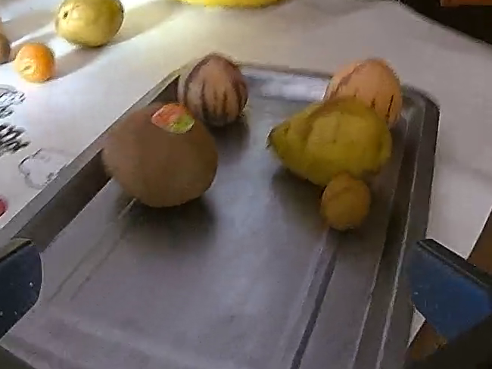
Between the yellow fruit at (336, 137) and the metal tray, the one closer to the camera is the metal tray.
Between the green fruit at (88, 18) and the brown fruit at (160, 154), the one closer to the camera is the brown fruit.
Between the brown fruit at (160, 154) and the metal tray at (231, 295), the distance is 8.2 centimetres.
The real-world width of the yellow fruit at (336, 137) is close to 4.0 centimetres.
From one end to the other, the yellow fruit at (336, 137) is roughly 6.5 centimetres.
